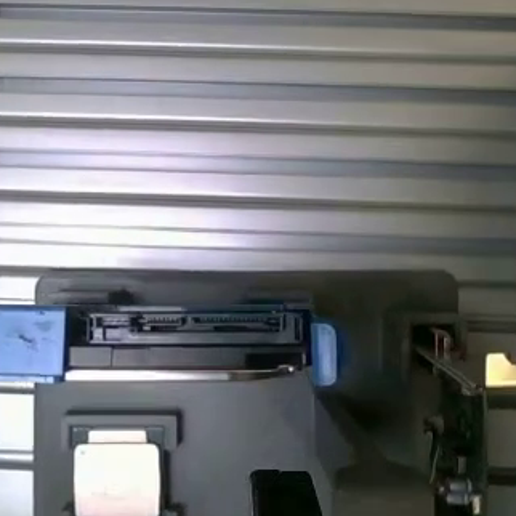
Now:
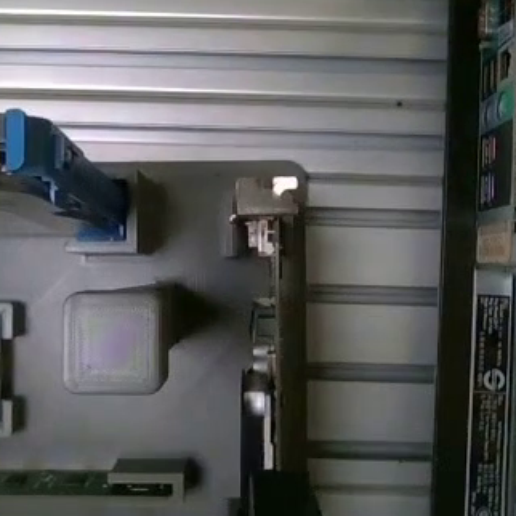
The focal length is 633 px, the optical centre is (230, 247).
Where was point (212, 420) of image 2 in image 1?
out of view
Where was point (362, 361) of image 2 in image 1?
[512, 465]
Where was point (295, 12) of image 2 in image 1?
[442, 120]
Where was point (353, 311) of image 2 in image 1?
[502, 416]
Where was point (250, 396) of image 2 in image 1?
out of view
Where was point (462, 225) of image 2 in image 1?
out of view
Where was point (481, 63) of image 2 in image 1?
out of view
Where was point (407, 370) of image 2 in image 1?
out of view
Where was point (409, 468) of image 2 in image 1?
out of view
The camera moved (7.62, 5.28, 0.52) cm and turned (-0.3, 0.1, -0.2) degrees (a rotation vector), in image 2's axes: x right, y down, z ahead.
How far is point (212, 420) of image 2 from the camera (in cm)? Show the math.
In image 1: out of view, so can't triangulate
Depth by eye ≈ 30.9 cm
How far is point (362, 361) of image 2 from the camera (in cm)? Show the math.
In image 1: (512, 465)
Lens distortion: small
With the camera's turn undone = (512, 465) rotated by (0.3, -0.1, 0.2) degrees = (509, 462)
Disparity in x = 509 - 362 = 147 px
Pixels from centre = 509 - 230 = 279 px
Depth = (focal length * move right - pixels from centre * move ahead) / disparity = (633 * 7.62 - 279 * 0.52) / 147 = (4823.46 - 145.08) / 147 = 4678.38 / 147 = 31.8 cm
